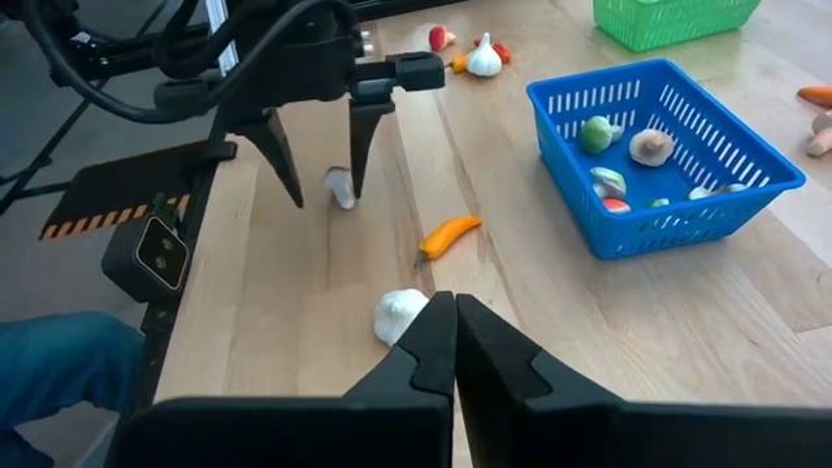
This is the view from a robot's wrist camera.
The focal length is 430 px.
Relative to the end effector, the white garlic bulb near [399, 312] falls on the left.
In the gripper's frame, the white garlic bulb near [399, 312] sits relative to its pointing line, up or down, at seven centimetres down.
In this image, the depth of the white garlic bulb near [399, 312] is roughly twenty-four centimetres.
